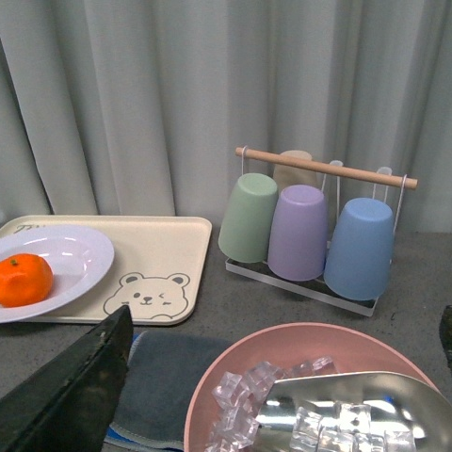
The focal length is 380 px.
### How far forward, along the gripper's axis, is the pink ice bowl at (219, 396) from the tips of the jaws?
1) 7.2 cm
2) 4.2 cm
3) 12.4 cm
3

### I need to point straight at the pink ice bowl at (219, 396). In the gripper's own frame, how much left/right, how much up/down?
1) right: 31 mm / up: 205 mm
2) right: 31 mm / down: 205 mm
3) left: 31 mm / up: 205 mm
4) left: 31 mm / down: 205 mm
4

